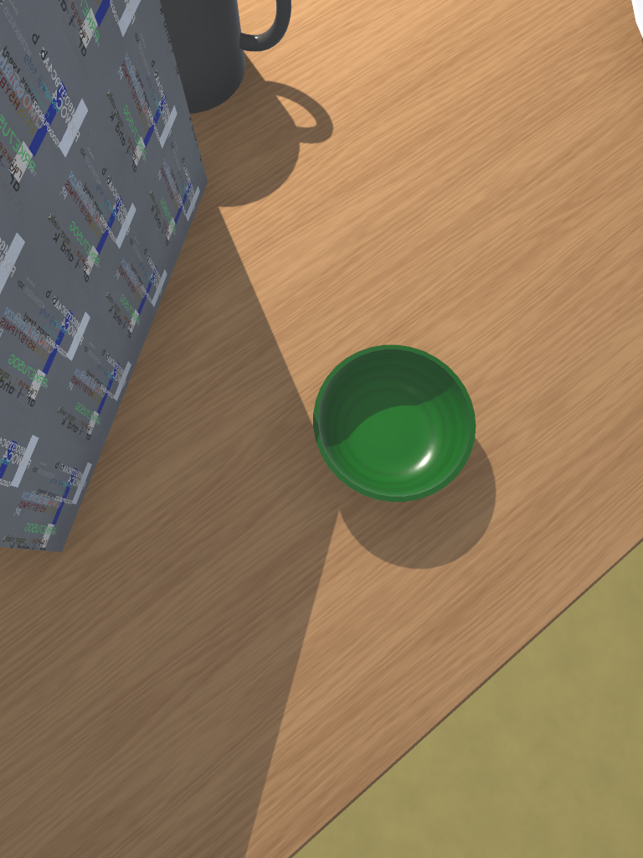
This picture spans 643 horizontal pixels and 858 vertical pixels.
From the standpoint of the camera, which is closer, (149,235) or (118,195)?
(118,195)

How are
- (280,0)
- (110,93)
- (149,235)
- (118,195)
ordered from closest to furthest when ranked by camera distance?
(110,93), (118,195), (149,235), (280,0)

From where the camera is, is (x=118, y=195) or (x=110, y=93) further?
(x=118, y=195)

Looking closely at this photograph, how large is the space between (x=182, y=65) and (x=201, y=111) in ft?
0.128

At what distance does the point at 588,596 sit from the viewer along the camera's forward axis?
0.972m

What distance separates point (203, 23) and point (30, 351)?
249 millimetres

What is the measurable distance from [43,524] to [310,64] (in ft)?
1.223

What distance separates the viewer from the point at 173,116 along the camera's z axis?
12.12 inches

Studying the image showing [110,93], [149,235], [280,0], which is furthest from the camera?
[280,0]

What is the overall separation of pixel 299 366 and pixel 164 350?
0.286ft

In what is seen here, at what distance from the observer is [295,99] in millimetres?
404

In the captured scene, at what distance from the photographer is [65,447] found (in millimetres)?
289

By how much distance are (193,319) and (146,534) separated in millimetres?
140

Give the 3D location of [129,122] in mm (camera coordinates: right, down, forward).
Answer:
(-93, -148, 265)

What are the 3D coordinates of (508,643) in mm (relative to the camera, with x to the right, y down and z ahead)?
(106, 122, 311)

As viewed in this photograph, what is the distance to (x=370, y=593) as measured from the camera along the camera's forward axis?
0.316 m

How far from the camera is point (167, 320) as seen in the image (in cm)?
35.7

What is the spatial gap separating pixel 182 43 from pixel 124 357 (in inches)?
8.04

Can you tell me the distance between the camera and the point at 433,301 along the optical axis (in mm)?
364

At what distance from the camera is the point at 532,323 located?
361mm

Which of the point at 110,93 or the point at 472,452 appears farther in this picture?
the point at 472,452

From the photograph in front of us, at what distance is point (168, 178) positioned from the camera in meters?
0.323

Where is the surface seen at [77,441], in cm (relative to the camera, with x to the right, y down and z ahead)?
(-13.4, 0.7, 30.0)
